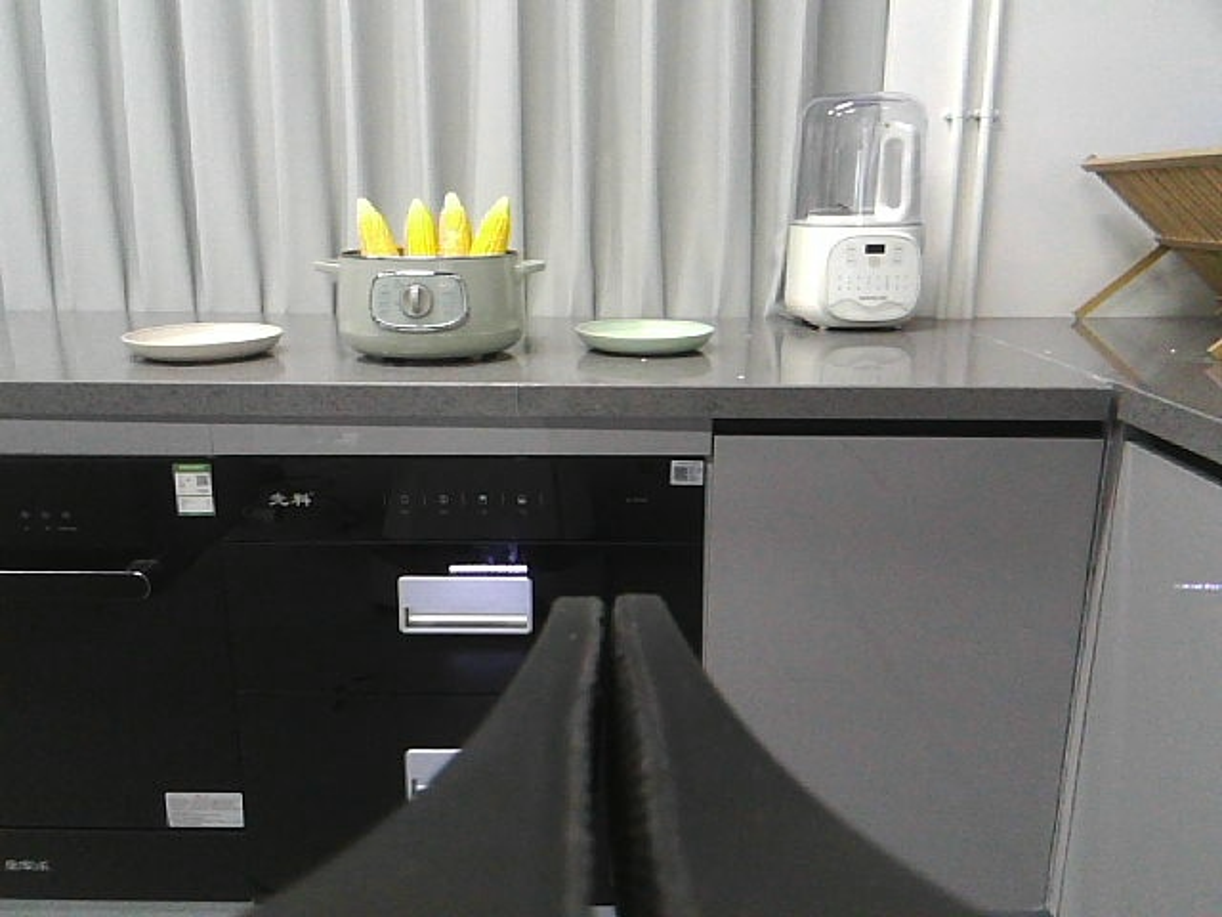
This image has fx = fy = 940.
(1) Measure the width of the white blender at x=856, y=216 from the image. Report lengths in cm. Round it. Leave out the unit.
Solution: 21
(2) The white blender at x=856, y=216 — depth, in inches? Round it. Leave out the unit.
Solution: 60
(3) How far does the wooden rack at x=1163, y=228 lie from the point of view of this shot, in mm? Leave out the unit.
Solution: 1574
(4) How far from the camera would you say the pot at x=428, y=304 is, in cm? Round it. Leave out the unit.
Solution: 125
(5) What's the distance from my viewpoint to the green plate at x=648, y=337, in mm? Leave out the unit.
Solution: 1337
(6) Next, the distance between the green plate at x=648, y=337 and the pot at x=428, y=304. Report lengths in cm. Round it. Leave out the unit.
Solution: 31
